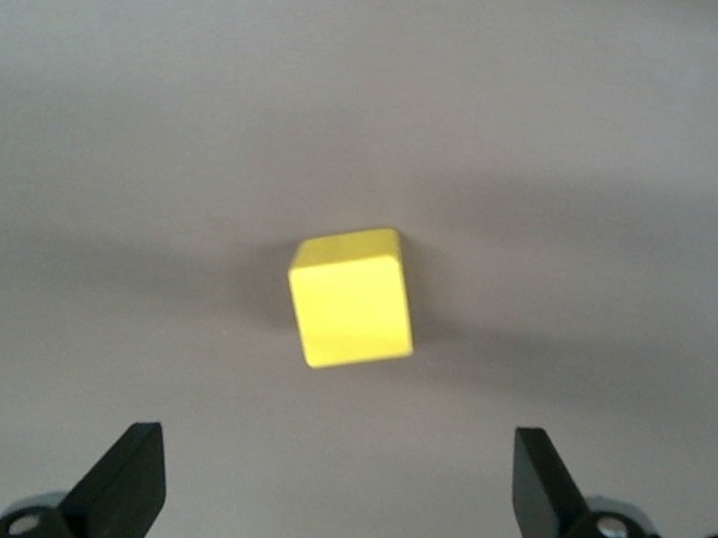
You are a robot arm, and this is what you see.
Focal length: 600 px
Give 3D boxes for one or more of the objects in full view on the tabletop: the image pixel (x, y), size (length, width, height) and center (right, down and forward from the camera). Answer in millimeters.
- yellow cube: [348, 291]; [52, 51, 47]; [-2, 10, 294] mm

